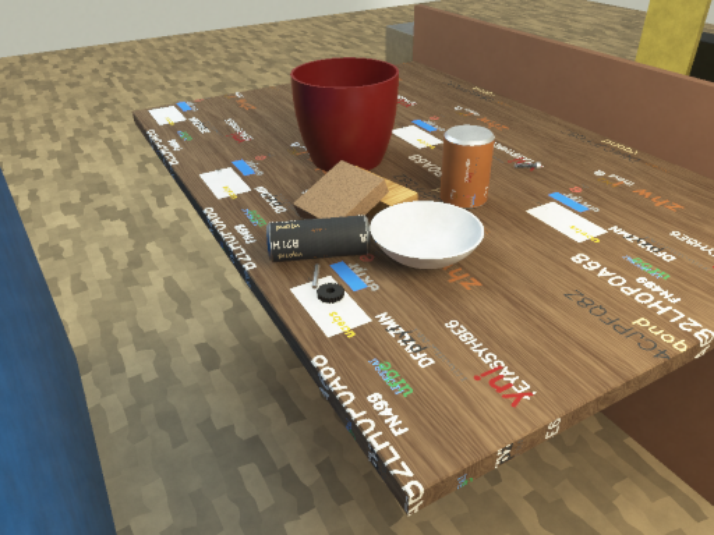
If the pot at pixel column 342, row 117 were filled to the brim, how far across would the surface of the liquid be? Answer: 17 centimetres.
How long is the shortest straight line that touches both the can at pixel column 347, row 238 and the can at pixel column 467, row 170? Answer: 16 centimetres.
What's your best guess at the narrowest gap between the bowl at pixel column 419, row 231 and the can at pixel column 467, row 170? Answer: 6 centimetres.
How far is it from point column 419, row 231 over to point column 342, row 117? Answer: 24 centimetres.
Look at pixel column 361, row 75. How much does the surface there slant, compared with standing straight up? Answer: 2°.
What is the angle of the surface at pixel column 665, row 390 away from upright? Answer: 0°.
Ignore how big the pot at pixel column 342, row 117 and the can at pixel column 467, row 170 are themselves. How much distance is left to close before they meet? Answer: 12 centimetres.
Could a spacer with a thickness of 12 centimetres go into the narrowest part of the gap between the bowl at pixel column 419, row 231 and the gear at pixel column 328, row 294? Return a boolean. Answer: False
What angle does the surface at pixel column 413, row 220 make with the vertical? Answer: 41°.
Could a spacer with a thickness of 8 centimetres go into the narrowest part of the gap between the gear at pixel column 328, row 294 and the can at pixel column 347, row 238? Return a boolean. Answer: False
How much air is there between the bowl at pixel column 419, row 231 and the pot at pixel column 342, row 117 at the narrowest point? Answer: 18 centimetres.
